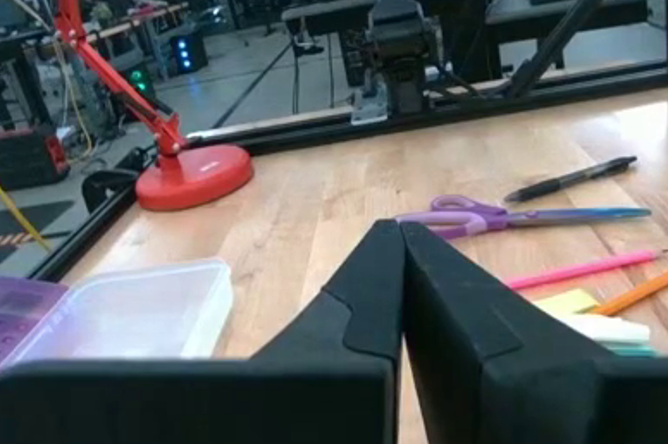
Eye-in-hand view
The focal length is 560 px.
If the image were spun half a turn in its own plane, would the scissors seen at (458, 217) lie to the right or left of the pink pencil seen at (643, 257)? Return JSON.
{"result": "right"}

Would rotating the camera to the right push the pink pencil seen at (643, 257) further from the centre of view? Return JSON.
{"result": "no"}

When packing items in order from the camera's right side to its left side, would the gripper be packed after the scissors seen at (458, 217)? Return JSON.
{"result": "yes"}

